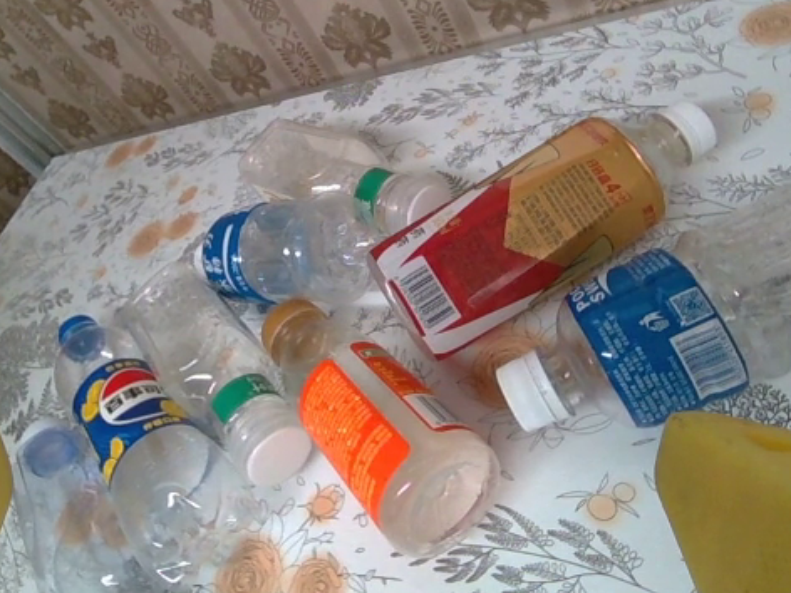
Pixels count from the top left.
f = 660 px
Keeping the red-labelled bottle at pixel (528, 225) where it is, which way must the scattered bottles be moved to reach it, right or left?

right

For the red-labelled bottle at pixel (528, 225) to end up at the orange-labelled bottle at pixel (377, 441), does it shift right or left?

left

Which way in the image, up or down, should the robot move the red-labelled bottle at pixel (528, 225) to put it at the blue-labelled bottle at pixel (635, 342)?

down

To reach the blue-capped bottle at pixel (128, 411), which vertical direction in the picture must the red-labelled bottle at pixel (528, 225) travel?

down

